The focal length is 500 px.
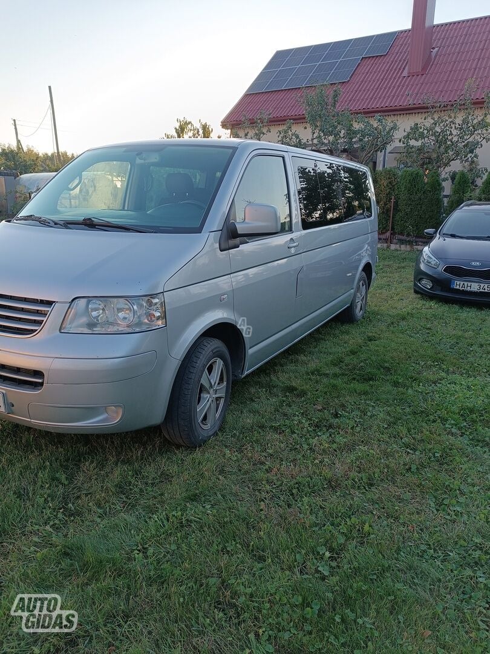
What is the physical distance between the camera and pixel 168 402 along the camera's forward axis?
115 inches

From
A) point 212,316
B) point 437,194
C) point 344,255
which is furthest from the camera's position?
point 437,194

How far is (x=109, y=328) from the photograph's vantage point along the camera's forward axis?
2.58 meters

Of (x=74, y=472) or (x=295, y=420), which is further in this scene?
(x=295, y=420)

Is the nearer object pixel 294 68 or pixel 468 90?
pixel 468 90

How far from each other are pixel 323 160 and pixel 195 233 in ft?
8.72

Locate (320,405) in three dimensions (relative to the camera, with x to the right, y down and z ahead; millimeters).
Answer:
(598, 617, 3922)

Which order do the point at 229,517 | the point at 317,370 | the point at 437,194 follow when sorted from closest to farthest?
the point at 229,517 < the point at 317,370 < the point at 437,194

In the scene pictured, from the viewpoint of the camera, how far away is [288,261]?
4.12m

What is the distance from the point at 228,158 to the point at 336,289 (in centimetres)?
242

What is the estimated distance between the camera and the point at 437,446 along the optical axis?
3.30m

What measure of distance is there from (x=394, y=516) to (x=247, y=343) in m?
1.55

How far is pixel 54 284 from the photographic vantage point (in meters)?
2.61

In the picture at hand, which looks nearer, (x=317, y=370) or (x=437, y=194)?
(x=317, y=370)

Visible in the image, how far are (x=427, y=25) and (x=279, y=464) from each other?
19.2 m

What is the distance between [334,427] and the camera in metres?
3.59

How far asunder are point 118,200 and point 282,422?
1.98 m

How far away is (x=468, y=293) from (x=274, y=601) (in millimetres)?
6279

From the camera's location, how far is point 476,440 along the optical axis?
11.3 ft

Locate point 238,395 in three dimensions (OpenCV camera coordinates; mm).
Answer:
(-57, 561, 4102)

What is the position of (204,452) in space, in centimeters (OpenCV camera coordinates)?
(-26, 79, 316)

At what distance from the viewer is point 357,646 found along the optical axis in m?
1.87

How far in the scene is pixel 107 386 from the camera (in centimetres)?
255
